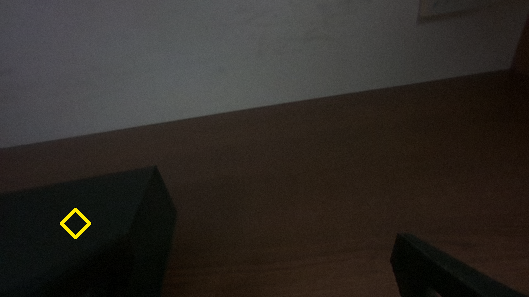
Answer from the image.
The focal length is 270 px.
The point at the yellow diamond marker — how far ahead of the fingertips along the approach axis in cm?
Roughly 12.7 cm
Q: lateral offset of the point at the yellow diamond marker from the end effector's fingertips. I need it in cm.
Left: 17.9 cm
